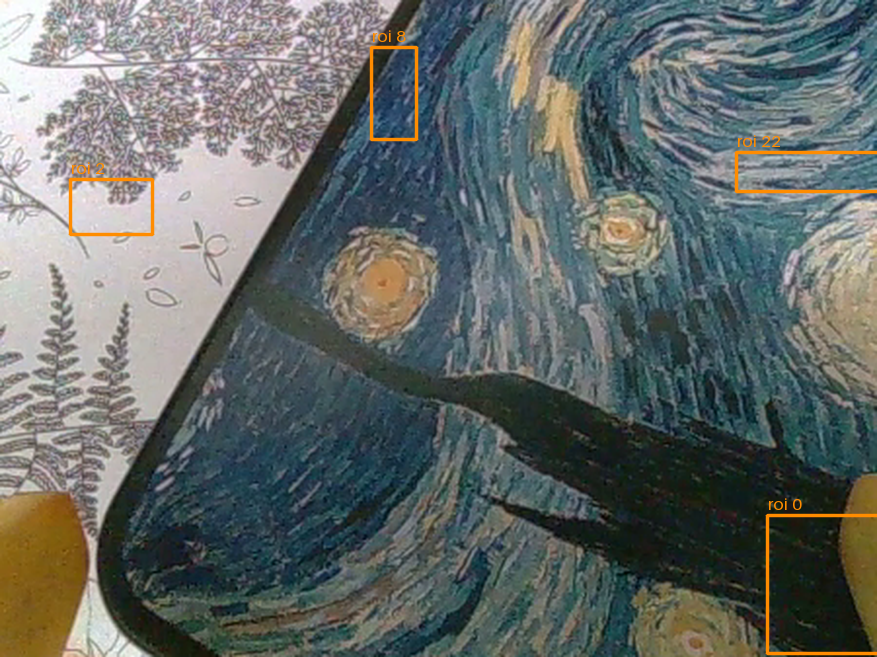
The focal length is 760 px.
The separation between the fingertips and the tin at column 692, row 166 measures 61 mm.
